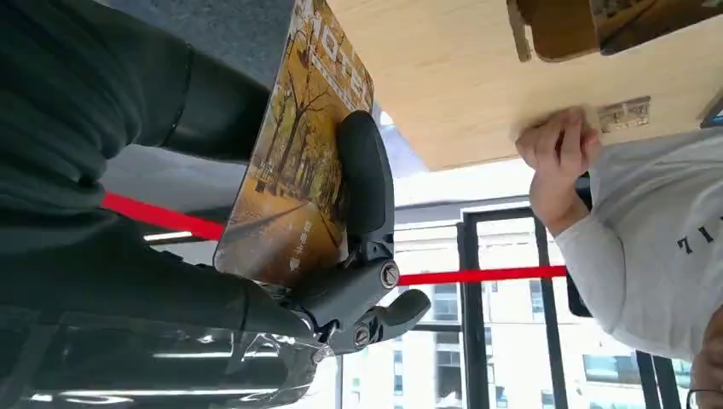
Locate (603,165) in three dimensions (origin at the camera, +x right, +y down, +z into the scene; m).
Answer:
(0.537, -0.093, 0.814)

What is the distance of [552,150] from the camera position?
0.483m

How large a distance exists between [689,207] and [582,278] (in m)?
0.230

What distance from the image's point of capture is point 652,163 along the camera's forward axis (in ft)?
2.418

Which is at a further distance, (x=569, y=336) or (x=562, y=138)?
(x=569, y=336)

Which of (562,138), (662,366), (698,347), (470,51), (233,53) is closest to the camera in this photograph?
(470,51)

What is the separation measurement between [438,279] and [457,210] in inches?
82.89

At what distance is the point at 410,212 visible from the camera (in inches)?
142.61

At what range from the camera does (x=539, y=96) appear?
0.437m

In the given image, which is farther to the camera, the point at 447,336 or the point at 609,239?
the point at 447,336

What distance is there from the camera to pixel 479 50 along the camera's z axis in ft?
1.158

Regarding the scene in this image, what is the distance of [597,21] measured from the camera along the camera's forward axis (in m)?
0.125

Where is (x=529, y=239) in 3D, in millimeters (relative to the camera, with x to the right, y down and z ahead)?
(1616, 305, 3542)

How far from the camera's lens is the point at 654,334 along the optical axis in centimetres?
69.7

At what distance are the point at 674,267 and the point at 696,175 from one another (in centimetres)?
18.0

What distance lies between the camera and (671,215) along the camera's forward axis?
27.79 inches

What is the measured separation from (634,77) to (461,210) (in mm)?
3190
